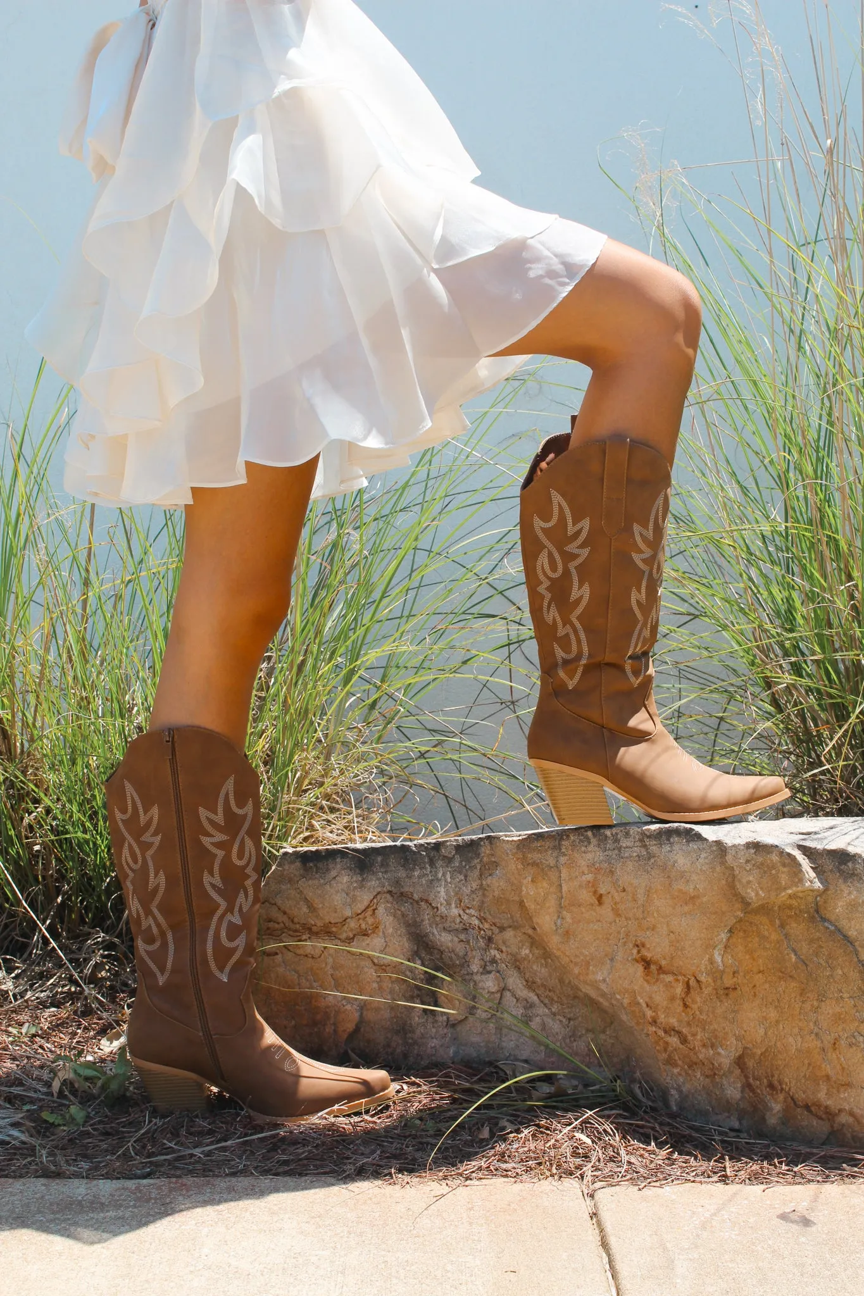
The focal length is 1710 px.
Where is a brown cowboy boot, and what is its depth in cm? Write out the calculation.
Location: (610, 641)
Opposite edges: (568, 436), (642, 809)
Size in the image = √((642 - 568)² + (809 - 436)²) = 380 px
Physical size ≈ 37.3 cm
Depth = focal length × physical size / size in the image = 1710 × 37.3 / 380 = 167.8 cm
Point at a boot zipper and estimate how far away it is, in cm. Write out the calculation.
Location: (190, 903)
Opposite edges: (168, 730), (216, 1077)
Size in the image = √((216 - 168)² + (1077 - 730)²) = 350 px
Physical size ≈ 34.7 cm
Depth = focal length × physical size / size in the image = 1710 × 34.7 / 350 = 169.5 cm
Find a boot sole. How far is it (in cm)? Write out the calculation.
Location: (196, 1094)
Opposite edges: (142, 1081), (387, 1102)
Size in the image = √((387 - 142)² + (1102 - 1081)²) = 246 px
Physical size ≈ 25.0 cm
Depth = focal length × physical size / size in the image = 1710 × 25.0 / 246 = 173.8 cm
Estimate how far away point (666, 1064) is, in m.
1.757
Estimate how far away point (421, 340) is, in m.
1.579
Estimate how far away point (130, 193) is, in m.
1.565
